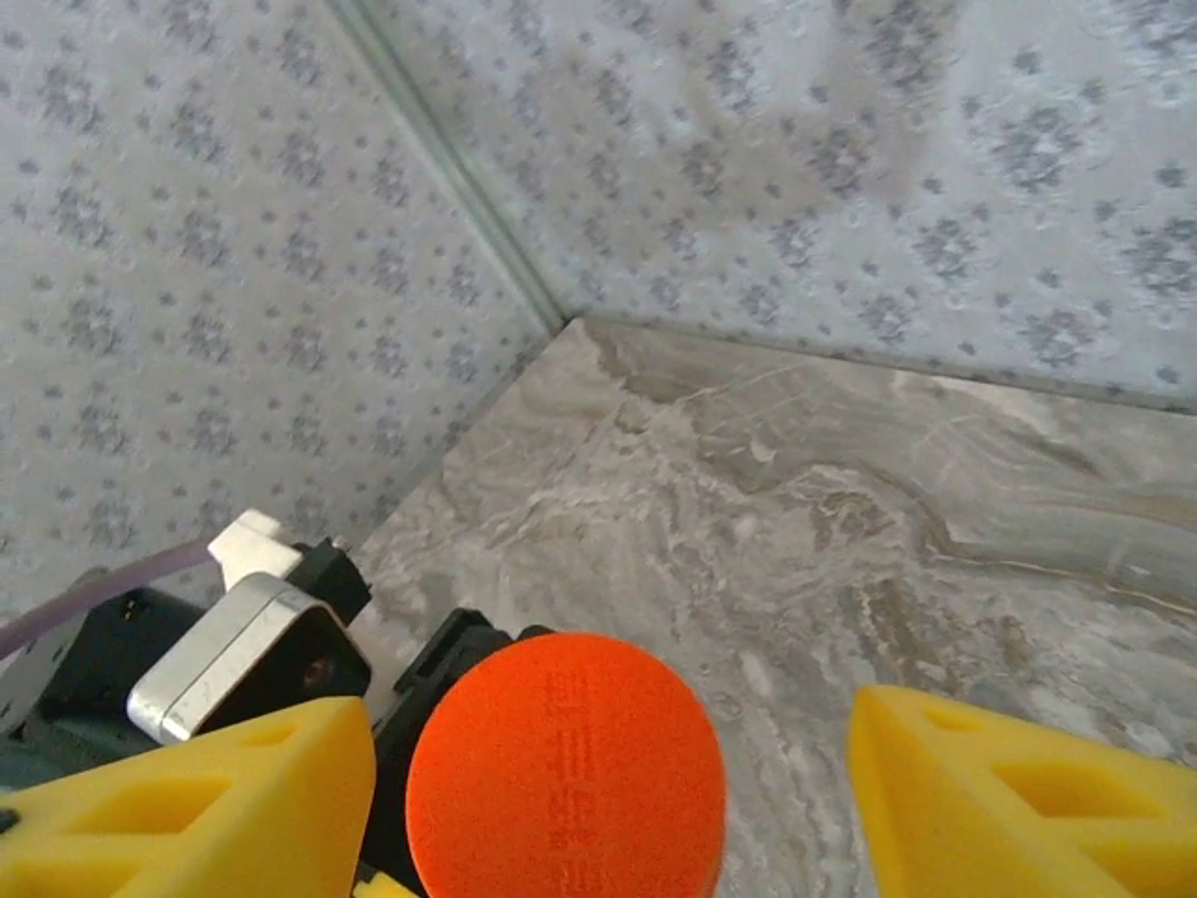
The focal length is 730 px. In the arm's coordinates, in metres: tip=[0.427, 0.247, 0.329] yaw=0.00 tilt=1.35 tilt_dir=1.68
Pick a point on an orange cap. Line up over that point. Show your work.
Orange cap: at (567, 777)
Going straight down, the gripper lands at: (686, 807)
Error right in the image ≈ -0.016 m
Error up in the image ≈ 0.005 m
Image right, in the arm's axes = (cos(yaw), sin(yaw)) = (cos(0.00), sin(0.00)) = (1.000, 0.000)
Image up, in the arm's axes = (-sin(yaw), cos(yaw)) = (0.000, 1.000)
Move = error right × image right + error up × image up = -0.016 × (1.000, 0.000) + 0.005 × (0.000, 1.000) = (-0.016, 0.005) m
Goal = tip + move = (0.427, 0.247) + (-0.016, 0.005) = (0.411, 0.252) m
Length of the move = √((-0.016)² + 0.005²) = 0.017 m
Lined up to begin with (within 0.02 m)? 0.017 < 0.02, so yes
